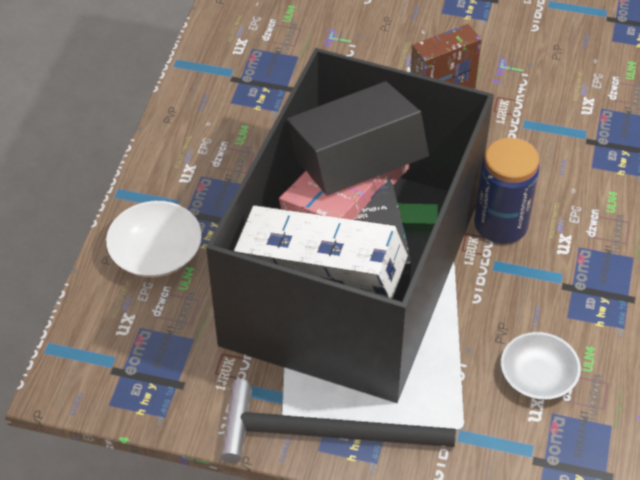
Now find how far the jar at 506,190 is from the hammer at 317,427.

Approx. 42 cm

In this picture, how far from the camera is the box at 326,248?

Approx. 164 cm

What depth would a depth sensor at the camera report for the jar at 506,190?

Approx. 181 cm

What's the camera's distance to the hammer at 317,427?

Approx. 170 cm

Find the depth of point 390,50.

Approx. 216 cm

